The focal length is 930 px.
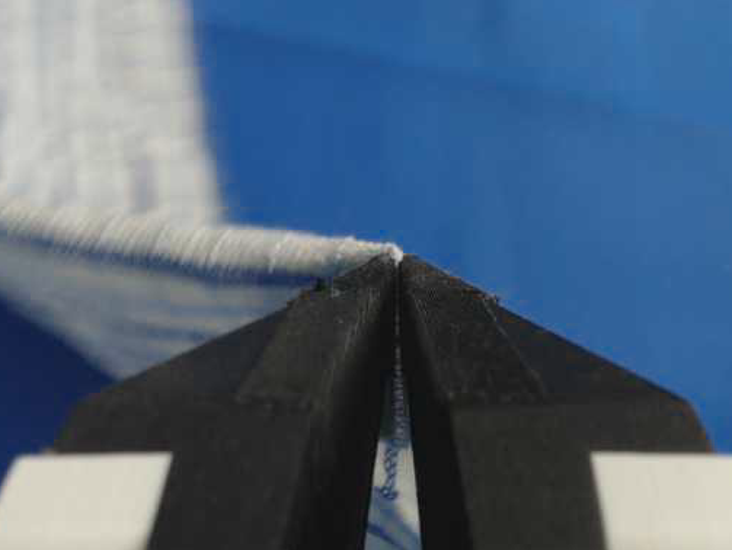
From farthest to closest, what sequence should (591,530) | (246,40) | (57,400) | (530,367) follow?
(246,40) → (57,400) → (530,367) → (591,530)

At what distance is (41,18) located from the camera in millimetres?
332

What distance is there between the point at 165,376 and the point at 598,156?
1.000ft

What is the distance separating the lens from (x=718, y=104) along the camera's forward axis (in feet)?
1.32

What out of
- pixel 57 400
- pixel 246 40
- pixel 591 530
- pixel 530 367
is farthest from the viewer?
pixel 246 40

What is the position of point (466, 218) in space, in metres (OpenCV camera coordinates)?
(0.037, -0.021, 0.346)

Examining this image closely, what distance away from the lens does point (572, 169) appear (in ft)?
1.21

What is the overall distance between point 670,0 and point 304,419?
38.9 cm

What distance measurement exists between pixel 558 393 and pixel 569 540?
21 millimetres

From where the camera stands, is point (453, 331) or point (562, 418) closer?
point (562, 418)

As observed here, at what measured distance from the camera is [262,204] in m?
0.32

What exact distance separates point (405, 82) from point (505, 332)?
261mm

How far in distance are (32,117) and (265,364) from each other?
24.6 cm

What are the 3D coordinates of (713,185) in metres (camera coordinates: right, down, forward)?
(0.145, -0.037, 0.384)

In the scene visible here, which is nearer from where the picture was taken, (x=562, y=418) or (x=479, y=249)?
(x=562, y=418)

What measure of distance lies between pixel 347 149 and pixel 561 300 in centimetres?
9.7

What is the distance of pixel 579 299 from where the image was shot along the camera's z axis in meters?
0.34

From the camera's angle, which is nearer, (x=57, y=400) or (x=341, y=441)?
(x=341, y=441)

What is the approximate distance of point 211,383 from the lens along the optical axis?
95 mm

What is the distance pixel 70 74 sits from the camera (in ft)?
1.07

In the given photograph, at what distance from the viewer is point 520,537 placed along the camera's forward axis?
0.229 feet

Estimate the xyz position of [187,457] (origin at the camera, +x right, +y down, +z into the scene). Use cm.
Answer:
(-1.5, 1.5, 7.8)

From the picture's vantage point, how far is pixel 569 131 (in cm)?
37.5
